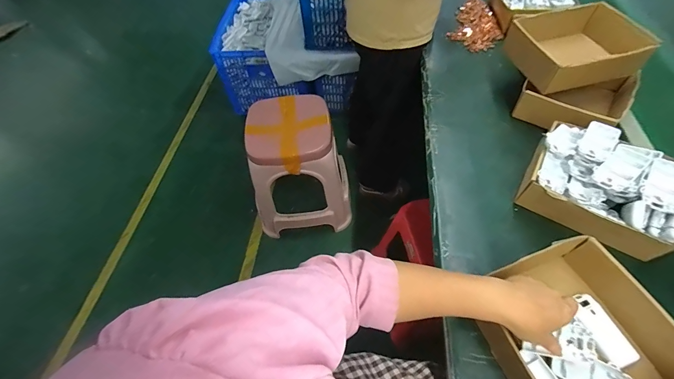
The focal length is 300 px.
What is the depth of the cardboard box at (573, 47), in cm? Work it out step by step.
Opposite edges: (510, 60), (655, 35)
Real size ≈ 31.7 cm
Size in the image = √((655 - 510)² + (60 - 35)²) = 147 px
Distance = focal length × real size / size in the image = 300 × 31.7 / 147 = 64.7 cm
